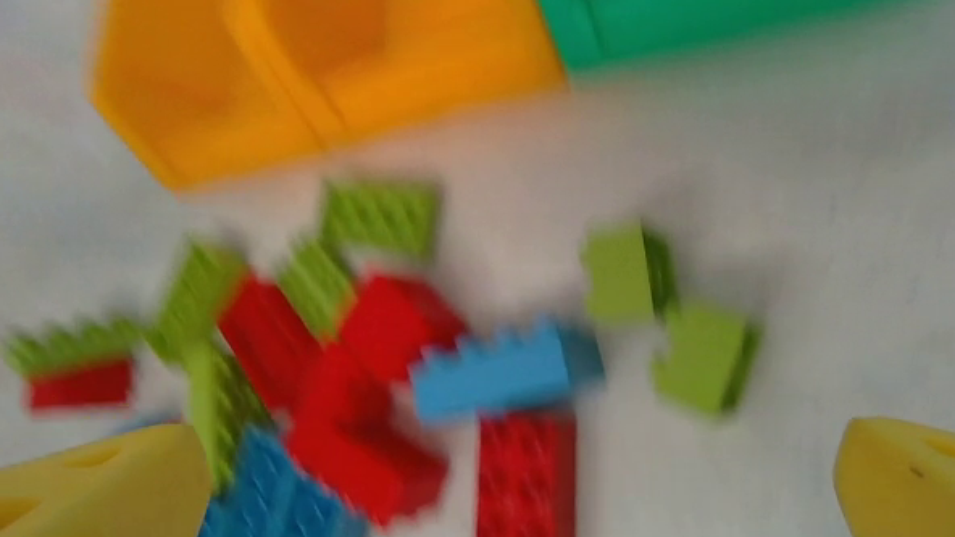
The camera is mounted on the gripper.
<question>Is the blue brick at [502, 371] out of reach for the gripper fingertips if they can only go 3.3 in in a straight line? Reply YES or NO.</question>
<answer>YES</answer>
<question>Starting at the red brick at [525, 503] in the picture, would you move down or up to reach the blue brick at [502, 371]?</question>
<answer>up</answer>
